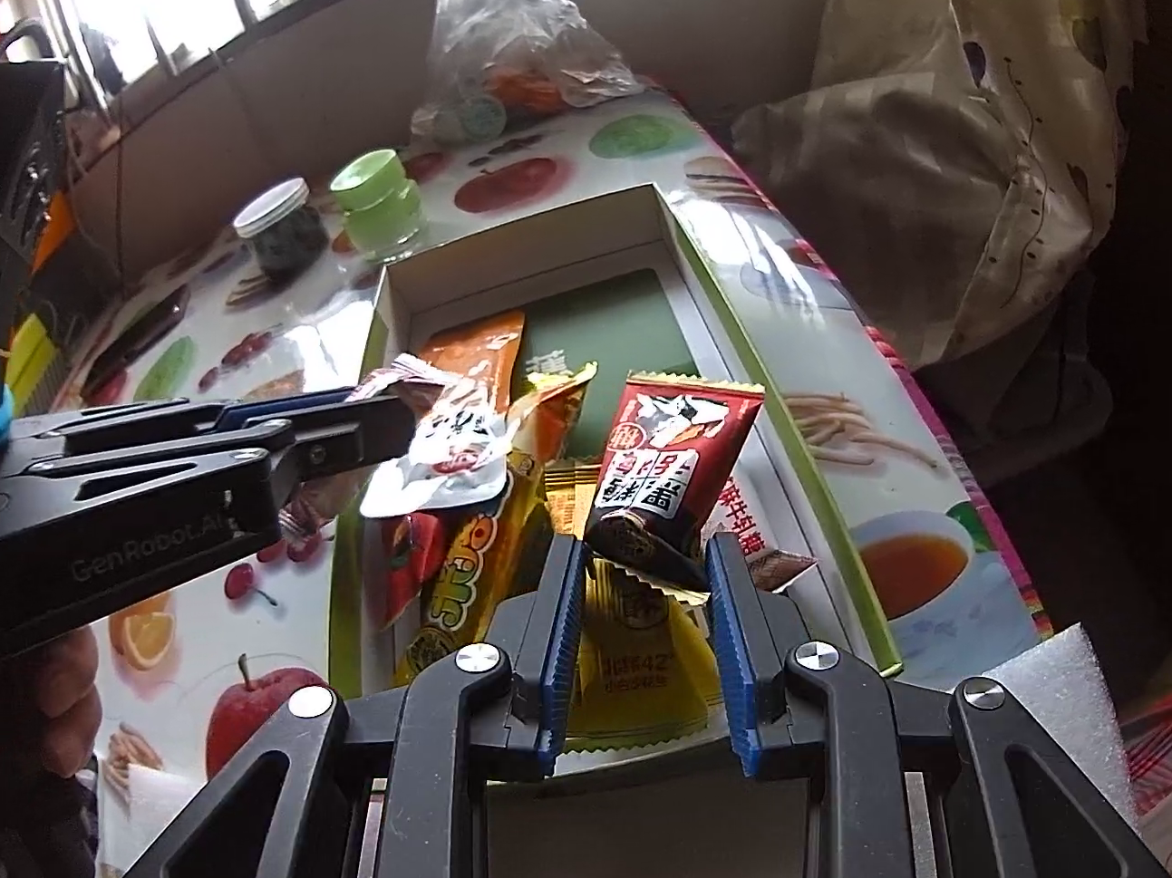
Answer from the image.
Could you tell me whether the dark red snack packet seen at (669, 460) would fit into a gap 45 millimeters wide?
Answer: yep
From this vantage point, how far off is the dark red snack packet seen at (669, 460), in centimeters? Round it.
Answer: about 13 centimeters
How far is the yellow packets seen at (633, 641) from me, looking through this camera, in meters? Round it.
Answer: about 0.11 meters
